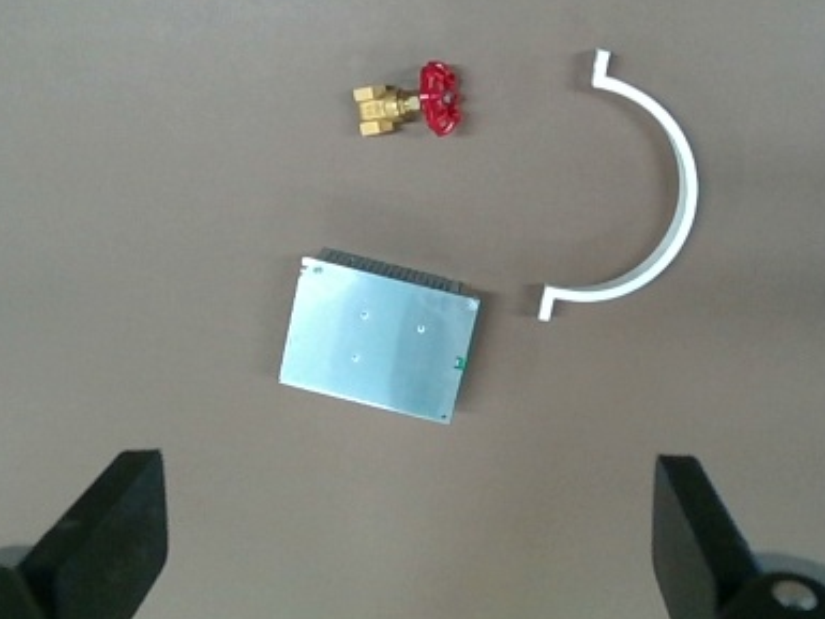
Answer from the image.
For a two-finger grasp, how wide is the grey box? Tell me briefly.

Approximately 13.1 centimeters.

